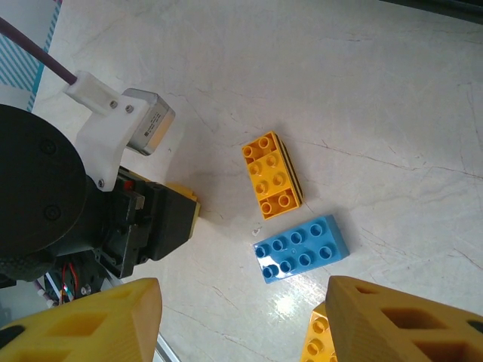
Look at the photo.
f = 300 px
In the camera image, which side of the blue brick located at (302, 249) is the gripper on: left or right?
left

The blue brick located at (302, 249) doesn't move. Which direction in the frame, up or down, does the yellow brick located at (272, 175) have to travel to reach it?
down

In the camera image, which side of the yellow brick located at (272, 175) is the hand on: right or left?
left

